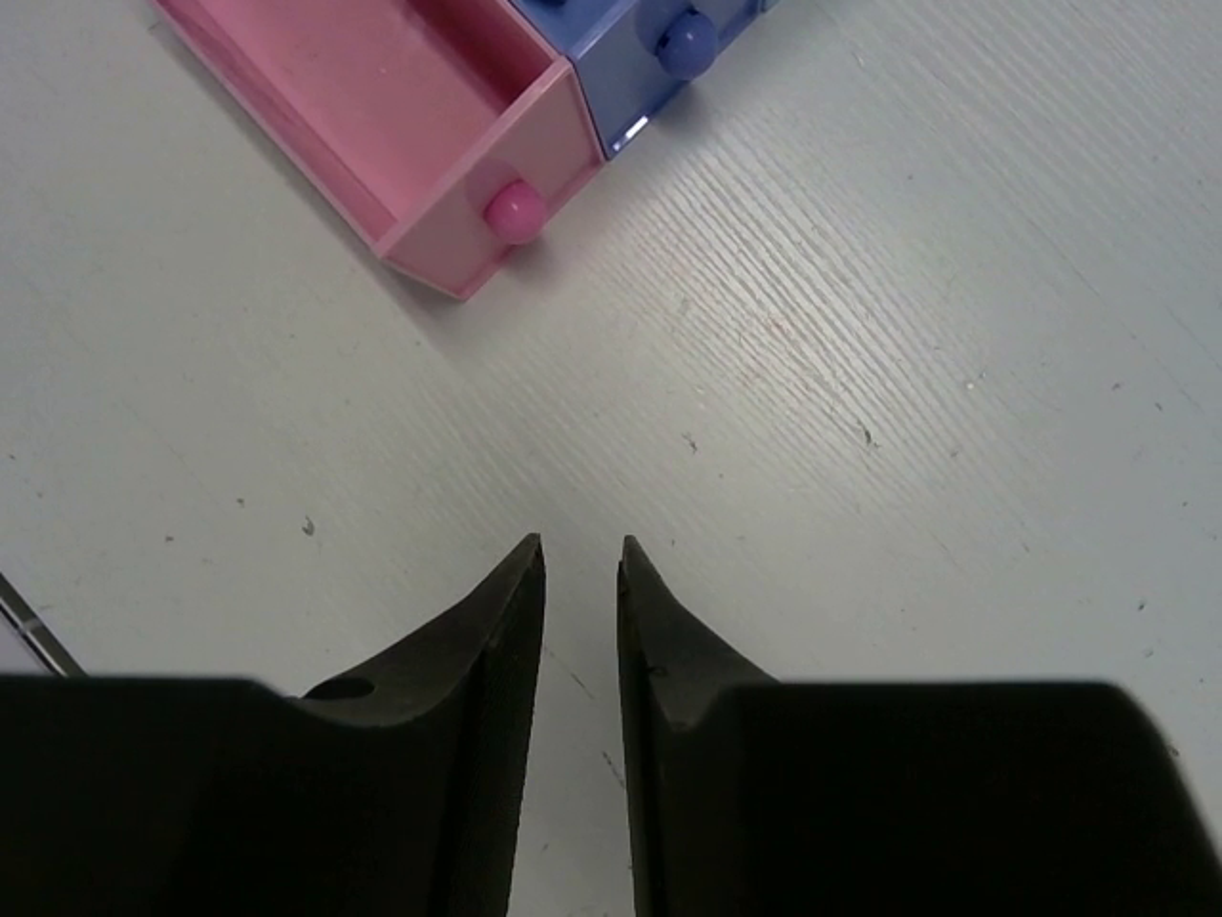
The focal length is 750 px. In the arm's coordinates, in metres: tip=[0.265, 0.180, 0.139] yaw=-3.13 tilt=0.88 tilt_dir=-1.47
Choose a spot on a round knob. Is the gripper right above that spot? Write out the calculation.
Round knob: at (516, 214)
Where the gripper would land: (635, 512)
Gap right in the image ≈ -0.034 m
Gap up in the image ≈ 0.095 m
Image right, in the arm's axes = (cos(yaw), sin(yaw)) = (cos(-3.13), sin(-3.13)) = (-1.000, -0.012)
Image up, in the arm's axes = (-sin(yaw), cos(yaw)) = (0.012, -1.000)
Move = gap right · image right + gap up · image up = -0.034 · (-1.000, -0.012) + 0.095 · (0.012, -1.000) = (0.035, -0.095) m
Goal = tip + move = (0.265, 0.180) + (0.035, -0.095) = (0.300, 0.085) m
Distance to move = √(0.035² + (-0.095)²) = 0.101 m
Lined up (within 0.02 m)? 0.101 ≥ 0.02, so no
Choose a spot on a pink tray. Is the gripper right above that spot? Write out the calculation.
Pink tray: at (417, 109)
Where the gripper would land: (635, 512)
Gap right in the image ≈ -0.081 m
Gap up in the image ≈ 0.149 m
Image right, in the arm's axes = (cos(yaw), sin(yaw)) = (cos(-3.13), sin(-3.13)) = (-1.000, -0.012)
Image up, in the arm's axes = (-sin(yaw), cos(yaw)) = (0.012, -1.000)
Move = gap right · image right + gap up · image up = -0.081 · (-1.000, -0.012) + 0.149 · (0.012, -1.000) = (0.083, -0.148) m
Goal = tip + move = (0.265, 0.180) + (0.083, -0.148) = (0.348, 0.032) m
Distance to move = √(0.083² + (-0.148)²) = 0.170 m
Lined up (within 0.02 m)? 0.170 ≥ 0.02, so no
